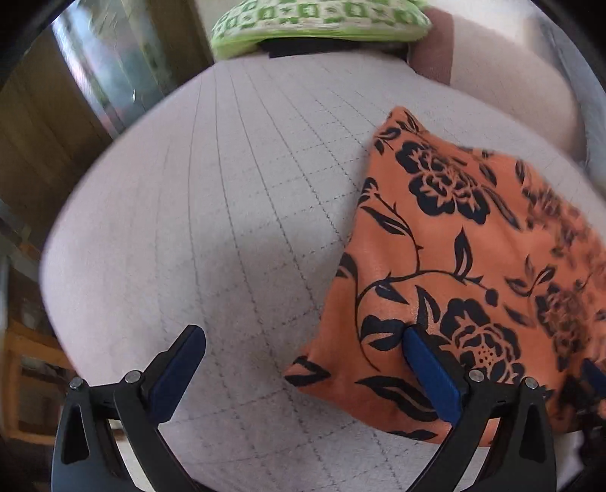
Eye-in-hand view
1. How far is the point at (339, 370) from me, looking through this camera? Measure in inches.
4 in
2. How far does the point at (145, 169) lie from the point of view of this shot? Measure in inches.
8 in
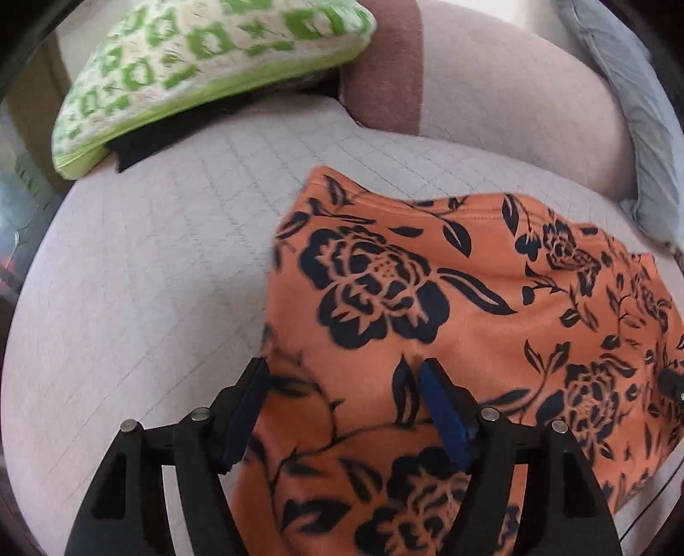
3. How far is the point at (498, 214) from me, looking through this camera? Measure in inches.
7 in
4. How far does the point at (385, 276) lie from the point of view of this shot? Measure in inches.
6 in
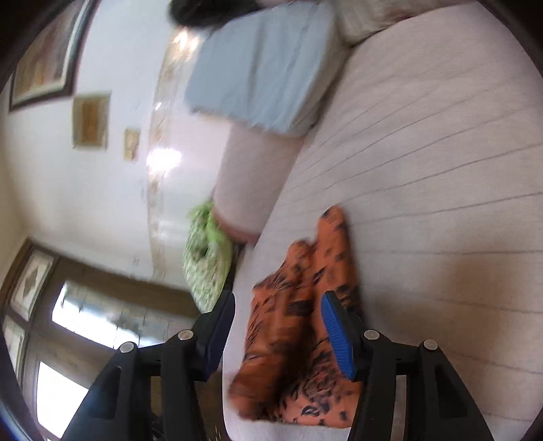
5. How far is the point at (314, 238) from me, looking through this camera? Measure in inches.
13 in
6. How far does the point at (136, 280) lie from the point of view of this shot? Measure in inches.
55 in
